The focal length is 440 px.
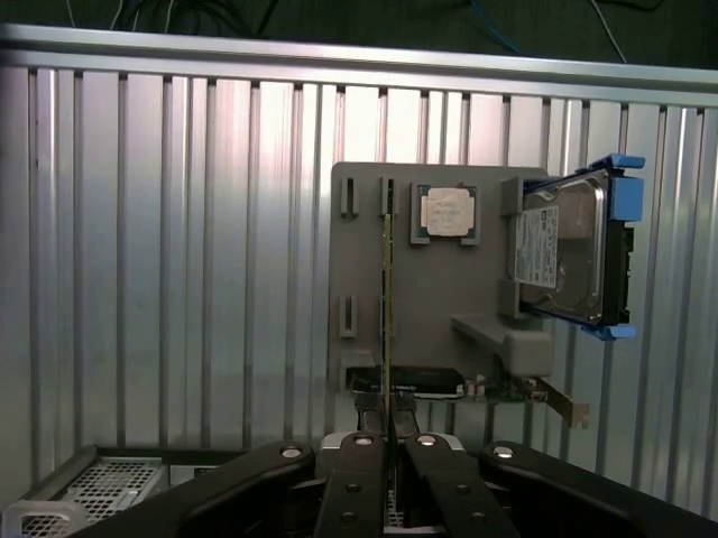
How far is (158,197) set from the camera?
0.41m

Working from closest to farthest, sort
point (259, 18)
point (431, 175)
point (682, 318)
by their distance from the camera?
point (431, 175)
point (682, 318)
point (259, 18)

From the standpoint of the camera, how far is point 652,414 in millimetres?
450

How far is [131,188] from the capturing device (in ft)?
1.34

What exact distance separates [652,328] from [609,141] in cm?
19.5

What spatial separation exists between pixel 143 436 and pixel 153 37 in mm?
373

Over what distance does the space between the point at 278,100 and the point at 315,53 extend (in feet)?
0.18

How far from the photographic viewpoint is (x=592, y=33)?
52.05 inches

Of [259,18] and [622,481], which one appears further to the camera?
[259,18]

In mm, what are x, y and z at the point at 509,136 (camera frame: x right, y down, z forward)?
(147, -134, 427)

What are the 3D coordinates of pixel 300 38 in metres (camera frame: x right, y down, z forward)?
(-0.163, -0.666, 1.236)

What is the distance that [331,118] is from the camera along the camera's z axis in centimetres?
41.6

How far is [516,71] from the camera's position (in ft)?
1.38

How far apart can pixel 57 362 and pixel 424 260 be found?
0.36 metres

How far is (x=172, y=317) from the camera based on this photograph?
0.41m

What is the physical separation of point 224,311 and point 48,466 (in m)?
0.22

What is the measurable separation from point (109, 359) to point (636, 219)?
0.45 meters

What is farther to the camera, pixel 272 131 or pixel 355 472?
pixel 272 131

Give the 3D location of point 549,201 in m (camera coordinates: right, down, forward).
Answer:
(0.147, -0.057, 0.339)

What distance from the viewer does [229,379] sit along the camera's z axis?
42.1cm

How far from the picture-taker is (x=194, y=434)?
0.42 m

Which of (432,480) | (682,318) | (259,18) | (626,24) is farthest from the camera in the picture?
(626,24)

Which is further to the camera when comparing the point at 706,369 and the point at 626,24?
the point at 626,24
